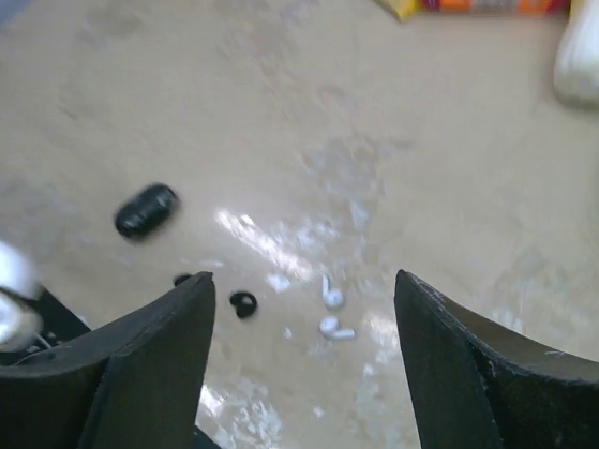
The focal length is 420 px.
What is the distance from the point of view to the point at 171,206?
0.427m

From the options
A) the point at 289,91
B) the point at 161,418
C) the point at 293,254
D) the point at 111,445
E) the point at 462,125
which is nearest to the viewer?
the point at 111,445

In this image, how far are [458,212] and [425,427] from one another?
319 millimetres

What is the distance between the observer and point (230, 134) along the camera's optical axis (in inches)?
18.33

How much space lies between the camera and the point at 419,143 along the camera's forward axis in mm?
431

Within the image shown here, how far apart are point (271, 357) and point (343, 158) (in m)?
0.209

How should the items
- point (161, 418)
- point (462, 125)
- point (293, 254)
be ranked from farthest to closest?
point (462, 125) > point (293, 254) > point (161, 418)

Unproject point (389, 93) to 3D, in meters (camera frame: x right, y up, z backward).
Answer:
(0.098, 0.142, -0.458)

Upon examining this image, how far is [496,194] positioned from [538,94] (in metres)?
0.127

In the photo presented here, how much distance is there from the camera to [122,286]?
41.4cm

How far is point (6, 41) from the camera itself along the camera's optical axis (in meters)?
0.572

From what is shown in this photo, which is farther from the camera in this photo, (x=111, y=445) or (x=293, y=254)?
(x=293, y=254)

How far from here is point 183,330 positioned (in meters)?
0.111

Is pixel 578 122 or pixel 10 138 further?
pixel 10 138

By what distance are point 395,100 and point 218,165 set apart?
204mm

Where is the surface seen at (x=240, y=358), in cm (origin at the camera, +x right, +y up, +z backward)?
(-5.2, -11.9, -37.3)

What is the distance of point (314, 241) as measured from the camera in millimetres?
406

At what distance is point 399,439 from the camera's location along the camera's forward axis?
33.2cm

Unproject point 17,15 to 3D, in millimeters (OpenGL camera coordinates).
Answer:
(-392, 290, -591)

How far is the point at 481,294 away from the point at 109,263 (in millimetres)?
357

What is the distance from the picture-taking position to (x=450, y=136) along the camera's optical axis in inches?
16.89

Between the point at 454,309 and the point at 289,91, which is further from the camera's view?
the point at 289,91

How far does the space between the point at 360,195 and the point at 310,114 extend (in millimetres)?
113
